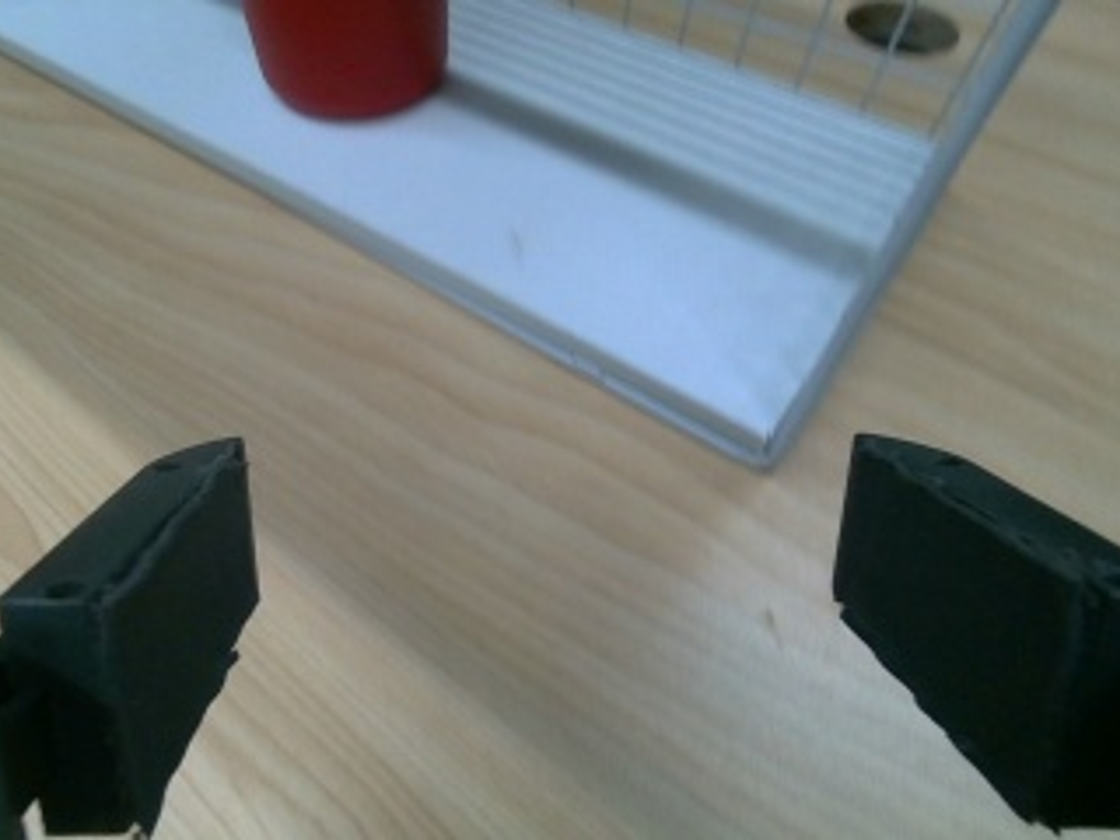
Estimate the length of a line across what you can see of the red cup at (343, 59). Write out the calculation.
True span: about 6.8 cm
Opposite edges: (260, 59), (446, 59)
Span in pixels = 446 - 260 = 186 px
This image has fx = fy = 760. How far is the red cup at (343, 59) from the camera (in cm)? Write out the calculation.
Depth = focal length * true span / span in pixels = 760 * 6.8 / 186 = 27.8 cm
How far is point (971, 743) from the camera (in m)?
0.074
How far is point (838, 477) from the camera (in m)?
0.211
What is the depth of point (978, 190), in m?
0.280
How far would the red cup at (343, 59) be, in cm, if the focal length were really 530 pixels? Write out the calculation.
Depth = focal length * true span / span in pixels = 530 * 6.8 / 186 = 19.4 cm
